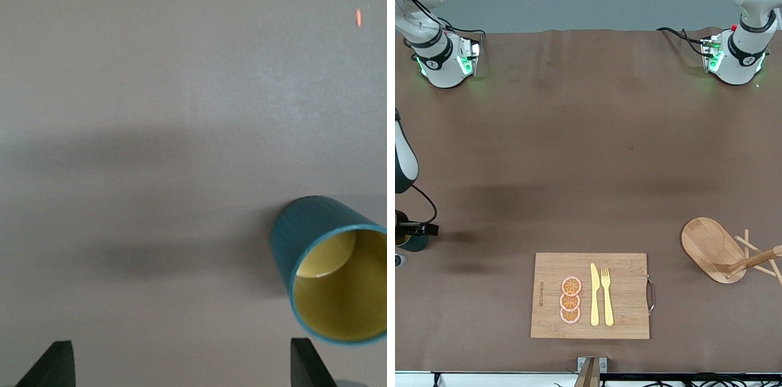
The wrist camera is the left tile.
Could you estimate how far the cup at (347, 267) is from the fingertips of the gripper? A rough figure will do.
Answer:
Looks like 20 cm.
